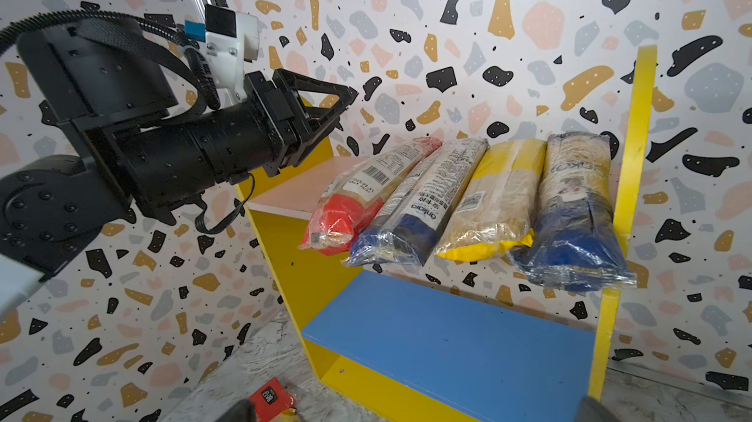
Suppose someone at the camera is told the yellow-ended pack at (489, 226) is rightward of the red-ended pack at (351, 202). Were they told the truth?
yes
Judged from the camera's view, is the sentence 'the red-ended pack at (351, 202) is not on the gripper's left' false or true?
false
